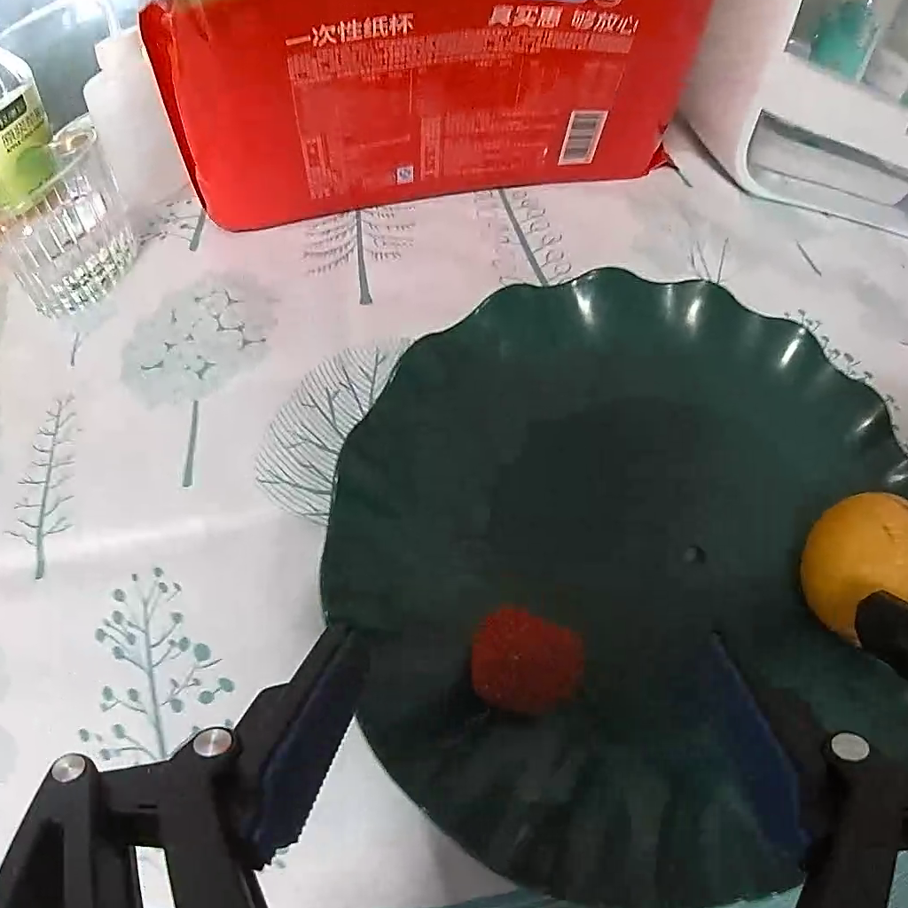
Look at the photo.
What width must the gripper clear to close on the small red bumpy fruit near (527, 662)? Report lengths in mm. Answer in JSON.
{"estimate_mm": 32}
Say the depth of the dark green scalloped plate near (618, 390). Report lengths in mm. Answer in JSON.
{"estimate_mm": 213}
